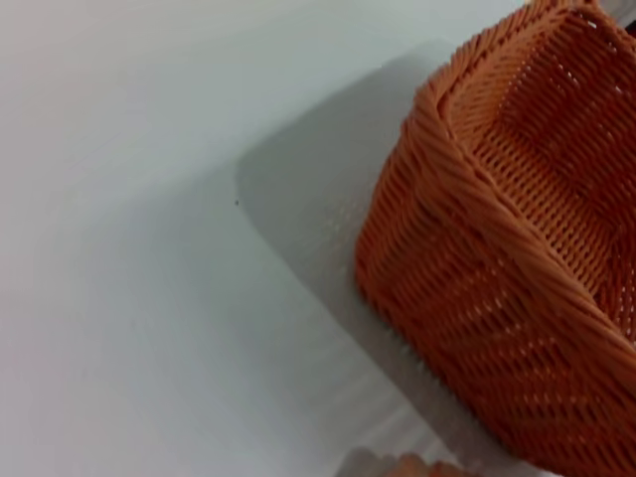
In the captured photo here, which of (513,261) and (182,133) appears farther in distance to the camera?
(182,133)

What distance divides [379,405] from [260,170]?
120 mm

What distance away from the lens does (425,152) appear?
20.5cm

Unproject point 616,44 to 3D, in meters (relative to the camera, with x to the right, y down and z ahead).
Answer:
(0.194, -0.126, 0.389)

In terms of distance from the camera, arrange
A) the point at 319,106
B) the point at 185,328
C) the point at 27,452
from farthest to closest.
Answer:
the point at 319,106
the point at 185,328
the point at 27,452

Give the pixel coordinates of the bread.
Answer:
(402,465)

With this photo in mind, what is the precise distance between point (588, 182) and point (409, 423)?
0.252 metres

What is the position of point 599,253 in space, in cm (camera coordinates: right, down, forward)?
(19.0, 0.8, 40.2)

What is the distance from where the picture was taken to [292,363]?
0.797ft

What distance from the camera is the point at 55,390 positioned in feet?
0.626

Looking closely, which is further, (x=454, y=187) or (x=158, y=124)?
(x=158, y=124)

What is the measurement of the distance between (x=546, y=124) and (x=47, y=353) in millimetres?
352

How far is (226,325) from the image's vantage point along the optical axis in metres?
0.235

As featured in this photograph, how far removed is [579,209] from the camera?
1.376 feet

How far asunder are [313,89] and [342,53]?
0.050m

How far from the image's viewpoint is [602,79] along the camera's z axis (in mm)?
400

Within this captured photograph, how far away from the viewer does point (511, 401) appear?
24.5cm

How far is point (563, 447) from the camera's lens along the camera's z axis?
239mm
